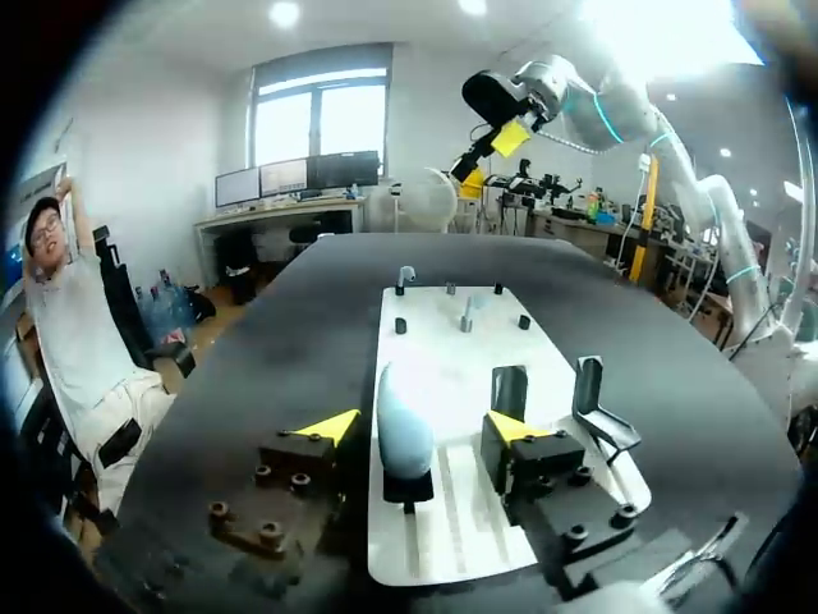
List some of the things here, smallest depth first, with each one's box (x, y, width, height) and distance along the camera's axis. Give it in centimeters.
1. white board: [368, 287, 283, 299]; 9.1 cm
2. black metal bracket: [573, 357, 69, 109]; 11.2 cm
3. white round fan: [369, 168, 89, 65]; 125.6 cm
4. black office chair: [289, 211, 62, 47]; 175.9 cm
5. white desk: [193, 198, 171, 90]; 177.7 cm
6. computer monitor: [215, 168, 44, 39]; 191.5 cm
7. computer monitor: [259, 159, 49, 38]; 200.3 cm
8. computer monitor: [309, 151, 71, 38]; 208.4 cm

